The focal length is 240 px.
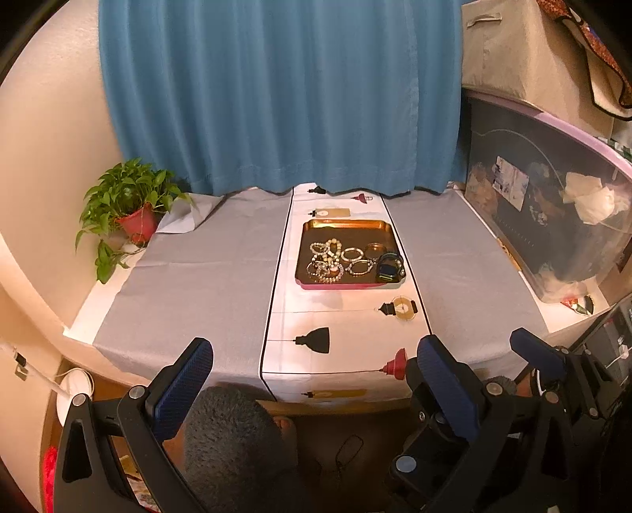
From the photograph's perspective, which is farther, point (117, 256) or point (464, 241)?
point (117, 256)

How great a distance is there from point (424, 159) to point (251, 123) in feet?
1.987

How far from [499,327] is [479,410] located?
0.502 metres

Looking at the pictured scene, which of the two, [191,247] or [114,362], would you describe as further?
[191,247]

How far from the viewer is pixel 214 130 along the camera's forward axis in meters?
0.668

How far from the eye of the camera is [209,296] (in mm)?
534

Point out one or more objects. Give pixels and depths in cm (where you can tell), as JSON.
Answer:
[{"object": "potted plant", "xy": [130, 209], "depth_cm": 62.6}, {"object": "dark watch", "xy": [388, 268], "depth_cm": 53.4}, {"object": "dark storage bin", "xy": [552, 205]}, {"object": "blue curtain", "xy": [276, 94], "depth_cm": 61.4}, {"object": "copper tray", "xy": [347, 225], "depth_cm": 69.9}]

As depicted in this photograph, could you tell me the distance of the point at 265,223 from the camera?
74.6 cm

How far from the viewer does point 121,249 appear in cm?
71.2

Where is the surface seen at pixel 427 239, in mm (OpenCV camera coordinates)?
(320, -80, 634)

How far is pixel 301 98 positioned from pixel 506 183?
27.05 inches

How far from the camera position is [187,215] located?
29.89 inches

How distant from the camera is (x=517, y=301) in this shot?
1.440ft

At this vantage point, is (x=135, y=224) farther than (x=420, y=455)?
Yes

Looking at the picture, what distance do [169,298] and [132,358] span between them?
7.23 inches

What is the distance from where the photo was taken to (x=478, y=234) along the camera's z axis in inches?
24.80

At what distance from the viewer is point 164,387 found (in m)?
0.073

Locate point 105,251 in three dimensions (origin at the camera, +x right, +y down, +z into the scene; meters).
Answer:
(-0.723, -0.058, 0.611)
